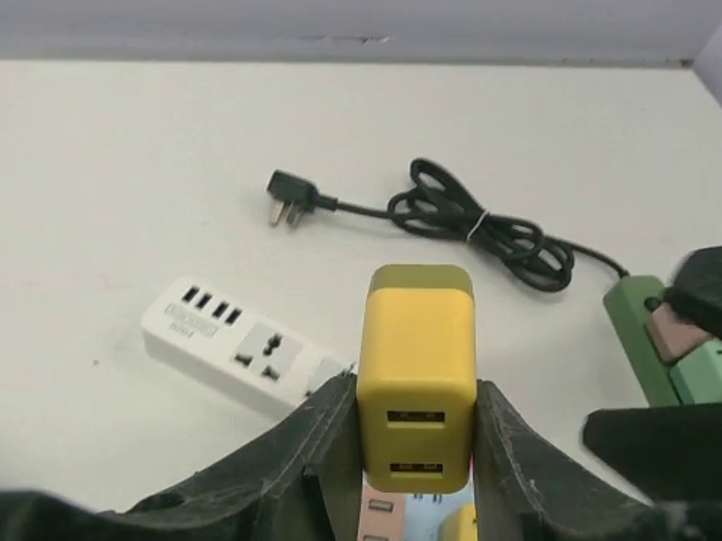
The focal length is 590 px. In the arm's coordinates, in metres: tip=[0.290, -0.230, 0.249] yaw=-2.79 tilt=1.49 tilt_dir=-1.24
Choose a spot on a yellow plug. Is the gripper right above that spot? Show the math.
Yellow plug: pixel (417, 363)
Where the gripper would land: (417, 387)
Gap right in the picture ~ -0.006 m
Gap up in the picture ~ -0.008 m (as if seen from straight overhead; perspective puts the point's pixel above the landing spot)
Picture right, in the arm's axes = (cos(yaw), sin(yaw)) = (cos(-2.79), sin(-2.79)) = (-0.939, -0.344)
Picture up, in the arm's axes = (-sin(yaw), cos(yaw)) = (0.344, -0.939)
Move = gap right * picture right + gap up * picture up = -0.006 * (-0.939, -0.344) + (-0.008) * (0.344, -0.939) = (0.003, 0.010) m
Target = tip + move = (0.290, -0.230) + (0.003, 0.010) = (0.293, -0.220) m
Length of the move = sqrt(0.003**2 + 0.010**2) = 0.010 m
Lined up (within 0.02 m)? 0.010 < 0.02, so yes
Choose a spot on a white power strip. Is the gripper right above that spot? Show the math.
White power strip: pixel (203, 331)
Where the gripper would land: (417, 387)
Gap right in the picture ~ -0.088 m
Gap up in the picture ~ 0.127 m
Picture right, in the arm's axes = (cos(yaw), sin(yaw)) = (cos(-2.79), sin(-2.79)) = (-0.939, -0.344)
Picture up, in the arm's axes = (-sin(yaw), cos(yaw)) = (0.344, -0.939)
Move = gap right * picture right + gap up * picture up = -0.088 * (-0.939, -0.344) + 0.127 * (0.344, -0.939) = (0.126, -0.089) m
Target = tip + move = (0.290, -0.230) + (0.126, -0.089) = (0.416, -0.319) m
Length of the move = sqrt(0.126**2 + (-0.089)**2) = 0.154 m
Lined up (within 0.02 m)? 0.154 >= 0.02, so no
